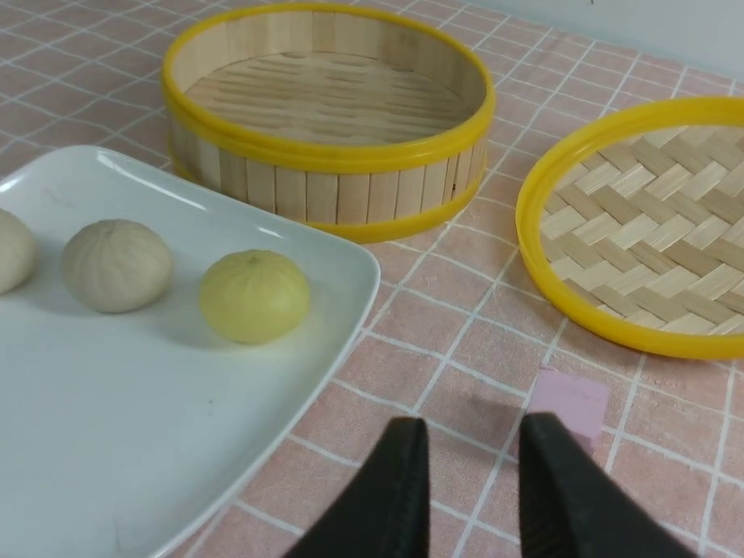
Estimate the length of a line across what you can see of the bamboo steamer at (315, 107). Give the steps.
Real size ≈ 22.4 cm
Opposite edges: (166, 56), (485, 165)
Apparent size = sqrt((485 - 166)^2 + (165 - 56)^2) = 337 px
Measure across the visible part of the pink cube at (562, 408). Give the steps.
Real size ≈ 3.4 cm
Opposite edges: (531, 398), (602, 421)
Apparent size = sqrt((602 - 531)^2 + (421 - 398)^2) = 75 px
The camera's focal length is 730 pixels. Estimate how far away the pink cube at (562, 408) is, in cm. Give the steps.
Distance from the camera = focal length * real size / apparent size = 730 * 3.4 / 75 = 33.1 cm
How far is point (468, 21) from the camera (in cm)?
76.2
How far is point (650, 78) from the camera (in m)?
0.70
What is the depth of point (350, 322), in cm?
39.0
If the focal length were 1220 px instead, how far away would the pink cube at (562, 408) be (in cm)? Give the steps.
Distance from the camera = focal length * real size / apparent size = 1220 * 3.4 / 75 = 55.3 cm
